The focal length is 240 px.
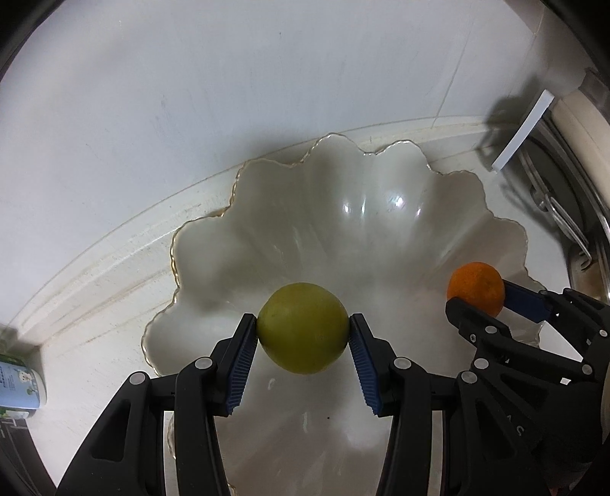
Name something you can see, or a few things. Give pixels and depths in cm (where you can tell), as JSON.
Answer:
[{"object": "large white scalloped bowl", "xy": [342, 229], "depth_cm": 18.4}, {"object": "yellow-green fruit", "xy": [303, 324], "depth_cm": 9.6}, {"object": "blue label", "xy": [19, 381]}]

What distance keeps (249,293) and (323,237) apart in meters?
0.071

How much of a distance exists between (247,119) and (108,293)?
0.652 feet

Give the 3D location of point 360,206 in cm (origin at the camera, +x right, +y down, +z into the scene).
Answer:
(4.6, -4.1, 17.8)

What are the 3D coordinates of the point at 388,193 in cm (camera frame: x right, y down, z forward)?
(6.8, -5.2, 17.2)

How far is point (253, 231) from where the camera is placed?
0.155 metres

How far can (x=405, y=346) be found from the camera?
6.36 inches

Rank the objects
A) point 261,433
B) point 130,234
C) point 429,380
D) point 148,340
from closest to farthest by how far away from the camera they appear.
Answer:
point 429,380 → point 148,340 → point 261,433 → point 130,234

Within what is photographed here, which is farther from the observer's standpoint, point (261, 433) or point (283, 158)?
point (283, 158)

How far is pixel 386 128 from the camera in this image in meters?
0.183

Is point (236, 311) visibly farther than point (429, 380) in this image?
Yes

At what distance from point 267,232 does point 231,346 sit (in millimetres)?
92

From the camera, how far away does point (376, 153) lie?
0.161 meters

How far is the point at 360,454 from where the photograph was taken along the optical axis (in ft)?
0.409

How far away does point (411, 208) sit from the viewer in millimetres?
175

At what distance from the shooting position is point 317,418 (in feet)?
0.456

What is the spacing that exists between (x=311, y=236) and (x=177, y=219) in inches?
4.09

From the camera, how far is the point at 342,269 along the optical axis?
184 mm
